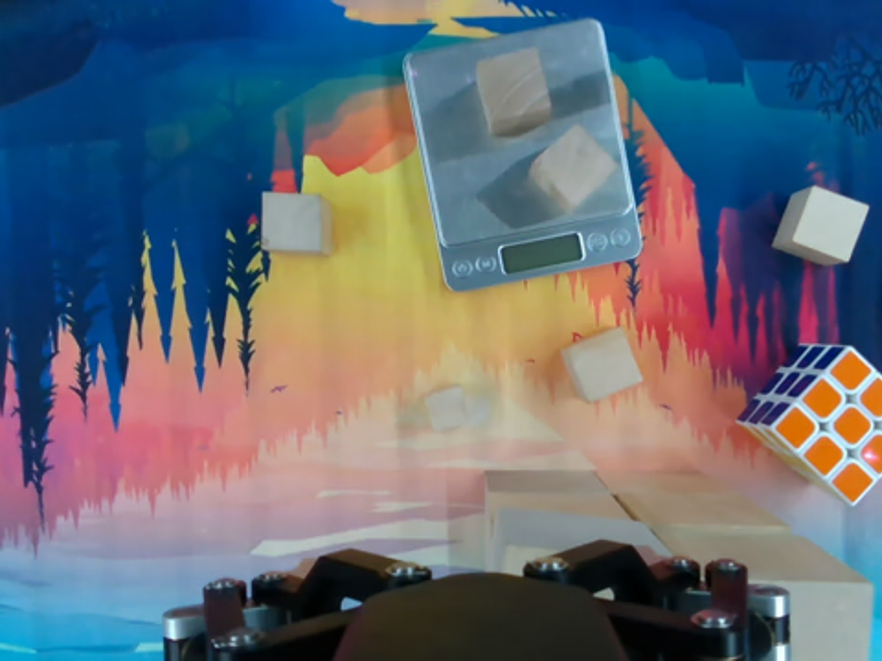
Q1. Suppose the picture is shown in a mirror. Does the block at pixel (x=825, y=217) then appear on the left?
A1. Yes.

Q2. Pushing it away from the image centre, which direction does the puzzle cube at pixel (x=829, y=414) go: left or right?
A2. Right.

Q3. If the puzzle cube at pixel (x=829, y=414) were knocked straight sideways toward the farther of the photo's left and right edges, which edge would it head for, right or left?
A3. Left.

